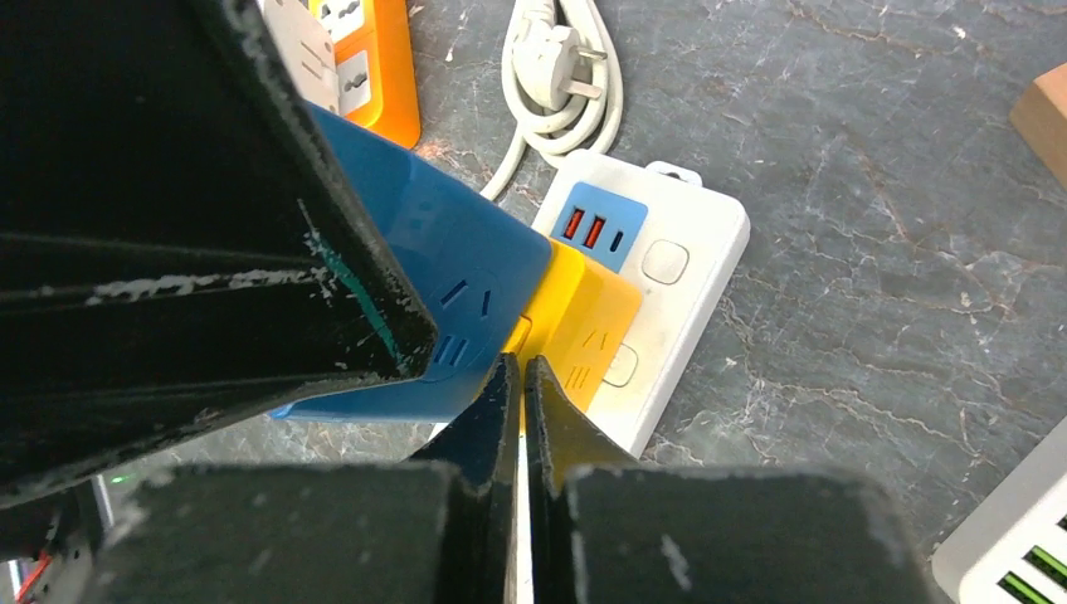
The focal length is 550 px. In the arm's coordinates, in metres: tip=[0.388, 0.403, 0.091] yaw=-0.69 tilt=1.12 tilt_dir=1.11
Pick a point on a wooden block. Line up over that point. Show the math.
Wooden block: at (1038, 113)
Spot straight below the gripper: (525, 364)
Error right in the image ≈ 0.143 m
Error up in the image ≈ 0.079 m
Image right, in the arm's axes = (cos(yaw), sin(yaw)) = (cos(-0.69), sin(-0.69)) = (0.771, -0.637)
Image up, in the arm's axes = (-sin(yaw), cos(yaw)) = (0.637, 0.771)
Move = error right × image right + error up × image up = 0.143 × (0.771, -0.637) + 0.079 × (0.637, 0.771) = (0.161, -0.030) m
Goal = tip + move = (0.388, 0.403) + (0.161, -0.030) = (0.549, 0.373) m
Distance to move = √(0.161² + (-0.030)²) = 0.164 m
Already lined up (within 0.02 m)? 0.164 ≥ 0.02, so no
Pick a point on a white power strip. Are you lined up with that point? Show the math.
White power strip: at (998, 560)
Spot straight below the gripper: (525, 364)
Error right in the image ≈ 0.114 m
Error up in the image ≈ -0.051 m
Image right, in the arm's axes = (cos(yaw), sin(yaw)) = (cos(-0.69), sin(-0.69)) = (0.771, -0.637)
Image up, in the arm's axes = (-sin(yaw), cos(yaw)) = (0.637, 0.771)
Move = error right × image right + error up × image up = 0.114 × (0.771, -0.637) + (-0.051) × (0.637, 0.771) = (0.055, -0.112) m
Goal = tip + move = (0.388, 0.403) + (0.055, -0.112) = (0.443, 0.291) m
Distance to move = √(0.055² + (-0.112)²) = 0.125 m
Lined up (within 0.02 m)? 0.125 ≥ 0.02, so no
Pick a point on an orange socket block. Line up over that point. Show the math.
Orange socket block: at (365, 24)
Spot straight below the gripper: (525, 364)
Error right in the image ≈ -0.128 m
Error up in the image ≈ 0.193 m
Image right, in the arm's axes = (cos(yaw), sin(yaw)) = (cos(-0.69), sin(-0.69)) = (0.771, -0.637)
Image up, in the arm's axes = (-sin(yaw), cos(yaw)) = (0.637, 0.771)
Move = error right × image right + error up × image up = -0.128 × (0.771, -0.637) + 0.193 × (0.637, 0.771) = (0.024, 0.230) m
Goal = tip + move = (0.388, 0.403) + (0.024, 0.230) = (0.412, 0.633) m
Distance to move = √(0.024² + 0.230²) = 0.231 m
Already lined up (within 0.02 m)? 0.231 ≥ 0.02, so no
